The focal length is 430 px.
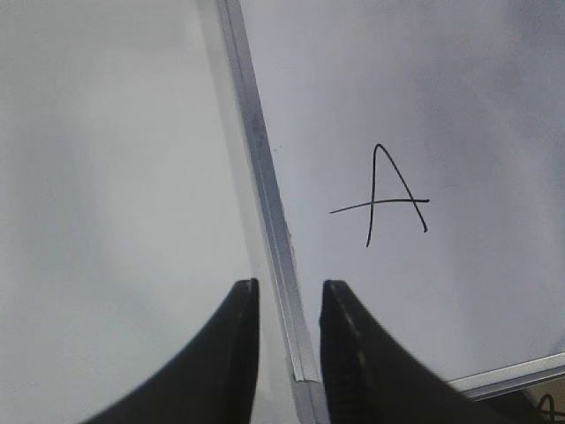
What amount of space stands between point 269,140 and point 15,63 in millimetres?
210

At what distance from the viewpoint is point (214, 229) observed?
351 mm

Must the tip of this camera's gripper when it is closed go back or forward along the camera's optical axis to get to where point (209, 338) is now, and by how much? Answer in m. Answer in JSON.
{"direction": "back", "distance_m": 0.035}

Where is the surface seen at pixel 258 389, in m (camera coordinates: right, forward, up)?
(-0.019, 0.346, -0.151)

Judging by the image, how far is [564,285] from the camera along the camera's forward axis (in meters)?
0.370

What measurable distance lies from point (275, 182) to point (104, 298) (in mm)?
162

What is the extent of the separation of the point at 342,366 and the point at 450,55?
13.89 inches

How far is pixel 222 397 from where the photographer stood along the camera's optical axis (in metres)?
0.066

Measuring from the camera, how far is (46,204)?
1.122 ft

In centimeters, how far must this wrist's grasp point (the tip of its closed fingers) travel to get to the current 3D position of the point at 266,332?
24.1

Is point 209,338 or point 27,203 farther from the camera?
point 27,203

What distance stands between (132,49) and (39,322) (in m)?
0.226

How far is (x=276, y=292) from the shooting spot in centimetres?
35.3

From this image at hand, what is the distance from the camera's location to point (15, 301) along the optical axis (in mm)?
335

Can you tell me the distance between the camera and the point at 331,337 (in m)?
0.102

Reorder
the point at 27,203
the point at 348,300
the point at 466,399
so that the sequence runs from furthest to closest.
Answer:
the point at 27,203 > the point at 348,300 > the point at 466,399

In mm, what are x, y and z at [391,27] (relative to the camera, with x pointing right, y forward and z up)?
(93, 373, 145)

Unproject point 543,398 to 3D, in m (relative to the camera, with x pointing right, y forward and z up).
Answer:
(0.215, 0.361, -0.166)

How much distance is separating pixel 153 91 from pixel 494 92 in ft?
0.948

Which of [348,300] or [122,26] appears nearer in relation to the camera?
[348,300]

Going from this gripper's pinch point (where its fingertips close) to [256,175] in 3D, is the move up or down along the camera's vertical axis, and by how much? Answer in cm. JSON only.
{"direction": "up", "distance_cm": 5.4}

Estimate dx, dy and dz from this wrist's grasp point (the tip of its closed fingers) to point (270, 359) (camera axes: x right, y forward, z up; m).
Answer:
(-0.012, 0.228, -0.094)

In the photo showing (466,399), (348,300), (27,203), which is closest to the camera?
(466,399)

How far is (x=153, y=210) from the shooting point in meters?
0.348

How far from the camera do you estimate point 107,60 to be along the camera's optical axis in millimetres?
353

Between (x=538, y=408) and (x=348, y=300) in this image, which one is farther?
(x=538, y=408)

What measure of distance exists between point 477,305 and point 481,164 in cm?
11.8
